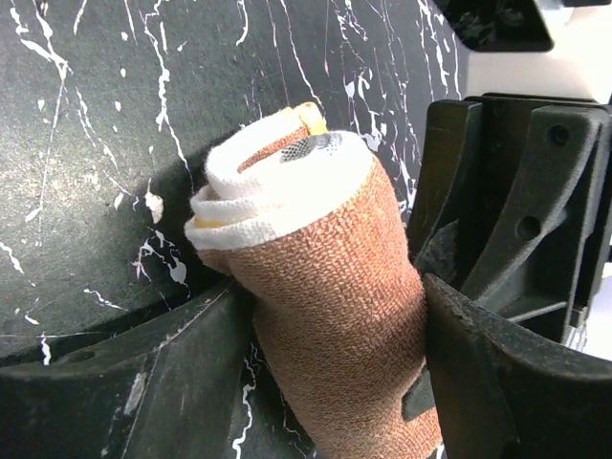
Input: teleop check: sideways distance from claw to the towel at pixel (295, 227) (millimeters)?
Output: Left: 8 millimetres
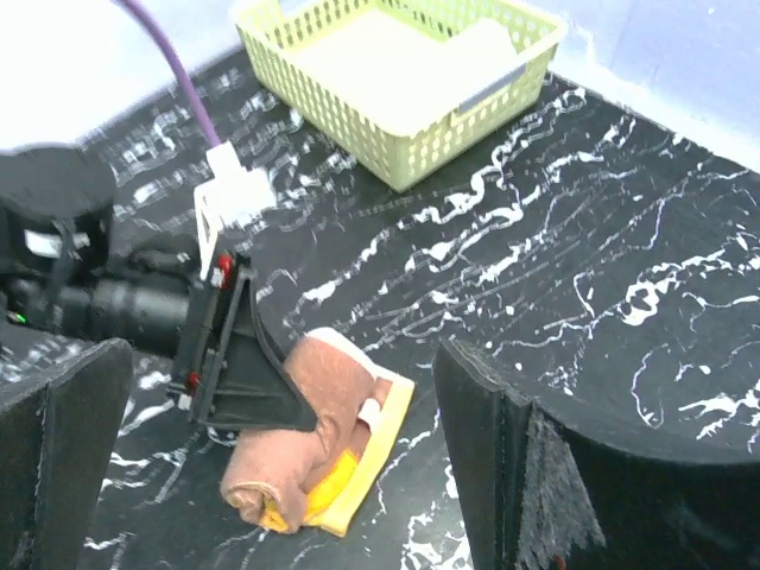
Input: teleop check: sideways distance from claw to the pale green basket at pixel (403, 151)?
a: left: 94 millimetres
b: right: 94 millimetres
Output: b: right: 94 millimetres
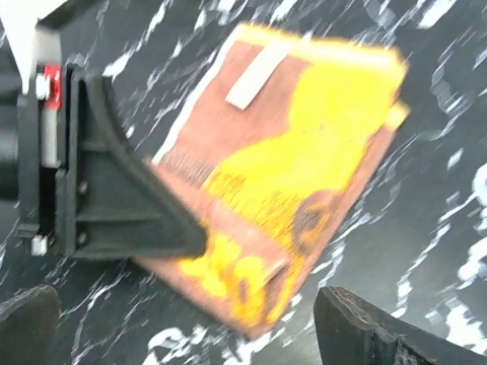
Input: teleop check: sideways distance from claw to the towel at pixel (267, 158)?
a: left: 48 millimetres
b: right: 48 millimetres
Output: b: right: 48 millimetres
